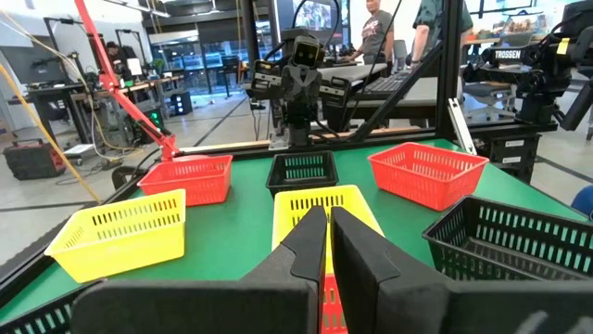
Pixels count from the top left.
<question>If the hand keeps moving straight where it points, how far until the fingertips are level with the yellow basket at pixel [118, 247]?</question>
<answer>~0.215 m</answer>
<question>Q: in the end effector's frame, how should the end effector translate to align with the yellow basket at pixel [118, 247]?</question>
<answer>left by 0.234 m, down by 0.159 m</answer>
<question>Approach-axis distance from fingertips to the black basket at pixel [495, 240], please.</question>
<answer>~0.209 m</answer>
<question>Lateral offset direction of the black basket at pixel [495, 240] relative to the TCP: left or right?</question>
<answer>right</answer>
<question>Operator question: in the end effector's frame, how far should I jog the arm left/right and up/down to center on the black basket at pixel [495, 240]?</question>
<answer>right by 0.223 m, down by 0.144 m</answer>
